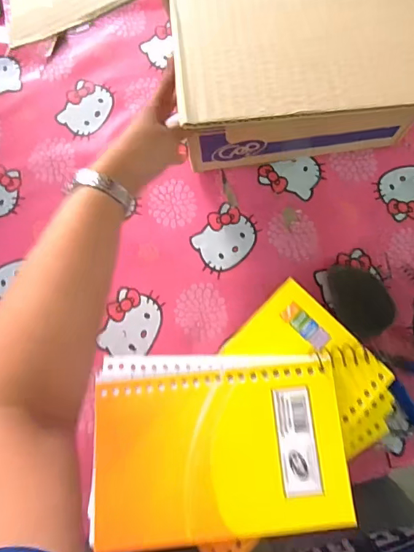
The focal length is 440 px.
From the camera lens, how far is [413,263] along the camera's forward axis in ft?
1.772

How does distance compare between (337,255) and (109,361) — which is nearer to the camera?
(109,361)

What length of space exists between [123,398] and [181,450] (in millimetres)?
42

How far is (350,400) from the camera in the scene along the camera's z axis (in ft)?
0.819

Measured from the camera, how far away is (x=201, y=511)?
237mm

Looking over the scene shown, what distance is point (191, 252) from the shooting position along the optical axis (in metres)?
0.564

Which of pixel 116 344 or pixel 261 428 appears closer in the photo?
pixel 261 428

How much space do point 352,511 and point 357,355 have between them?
7.8 centimetres

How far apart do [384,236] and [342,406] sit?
0.364 meters

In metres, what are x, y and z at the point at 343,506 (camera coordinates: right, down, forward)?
(0.070, 0.117, 0.232)

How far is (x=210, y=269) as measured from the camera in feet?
1.826

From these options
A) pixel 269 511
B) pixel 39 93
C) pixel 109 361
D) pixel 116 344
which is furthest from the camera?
pixel 39 93

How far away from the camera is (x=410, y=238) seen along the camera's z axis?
55.0 cm

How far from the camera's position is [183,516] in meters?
0.238

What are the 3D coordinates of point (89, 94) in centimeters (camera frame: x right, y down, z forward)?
(-16.9, -26.3, 62.4)

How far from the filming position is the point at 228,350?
26.2 cm

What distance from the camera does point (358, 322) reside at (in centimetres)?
52.0

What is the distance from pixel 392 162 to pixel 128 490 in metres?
0.516

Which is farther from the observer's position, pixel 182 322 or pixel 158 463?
pixel 182 322

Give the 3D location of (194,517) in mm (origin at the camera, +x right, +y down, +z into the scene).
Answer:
(-6, 122, 237)

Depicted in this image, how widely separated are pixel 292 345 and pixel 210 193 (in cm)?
35.6

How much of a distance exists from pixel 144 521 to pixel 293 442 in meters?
0.086

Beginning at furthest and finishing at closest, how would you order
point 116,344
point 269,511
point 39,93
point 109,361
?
point 39,93
point 116,344
point 109,361
point 269,511
